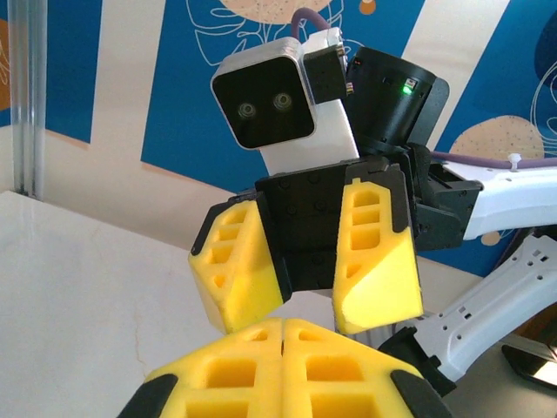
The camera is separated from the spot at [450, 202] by 26.2 centimeters.
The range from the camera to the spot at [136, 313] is 52.3 centimeters.
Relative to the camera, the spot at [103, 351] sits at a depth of 45.2 centimeters.
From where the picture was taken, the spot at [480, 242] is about 69.5 centimeters away.
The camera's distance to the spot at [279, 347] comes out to 7.4 centimeters.
